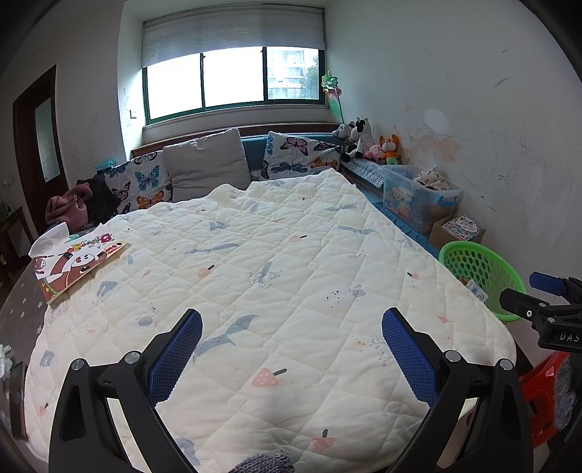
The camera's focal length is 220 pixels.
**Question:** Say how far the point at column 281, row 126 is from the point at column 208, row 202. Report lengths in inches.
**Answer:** 63.8

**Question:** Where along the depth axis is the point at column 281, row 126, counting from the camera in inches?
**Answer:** 72.9

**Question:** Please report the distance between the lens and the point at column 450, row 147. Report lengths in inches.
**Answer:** 36.1

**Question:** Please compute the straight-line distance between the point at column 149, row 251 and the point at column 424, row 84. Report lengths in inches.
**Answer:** 61.9

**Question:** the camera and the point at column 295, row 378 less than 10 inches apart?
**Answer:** yep

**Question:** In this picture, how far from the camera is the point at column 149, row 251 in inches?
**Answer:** 16.0

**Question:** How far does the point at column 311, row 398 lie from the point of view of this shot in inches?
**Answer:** 7.3

